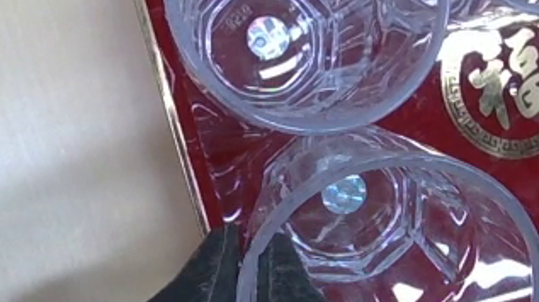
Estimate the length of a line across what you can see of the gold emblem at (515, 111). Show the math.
Actual size ≈ 4.6 cm
Opposite edges: (506, 26), (521, 158)
Size in pixels = √((521 - 506)² + (158 - 26)²) = 133 px
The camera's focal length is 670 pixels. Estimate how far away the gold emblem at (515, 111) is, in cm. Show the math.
Depth = focal length × actual size / size in pixels = 670 × 4.6 / 133 = 23.2 cm
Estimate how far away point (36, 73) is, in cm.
19.8
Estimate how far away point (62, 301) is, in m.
0.200
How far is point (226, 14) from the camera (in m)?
0.188
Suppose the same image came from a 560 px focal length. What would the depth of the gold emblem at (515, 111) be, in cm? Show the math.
Depth = focal length × actual size / size in pixels = 560 × 4.6 / 133 = 19.4 cm
